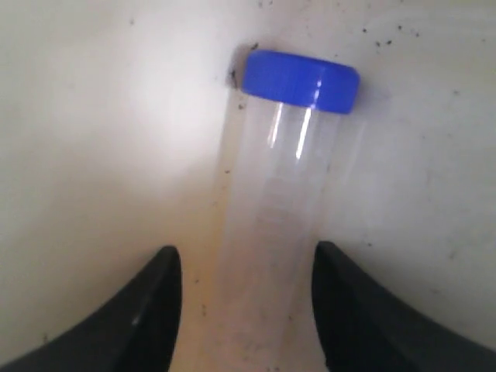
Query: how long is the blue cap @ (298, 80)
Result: 1.3 inches
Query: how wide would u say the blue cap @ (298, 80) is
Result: 0.5 inches
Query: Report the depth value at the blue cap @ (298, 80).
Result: 4.1 inches
